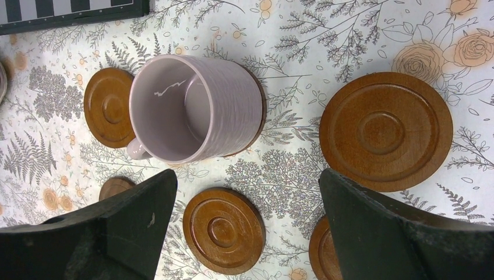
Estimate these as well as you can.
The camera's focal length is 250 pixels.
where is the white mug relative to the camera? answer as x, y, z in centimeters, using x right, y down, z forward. (-6.2, -4.9, 29.5)
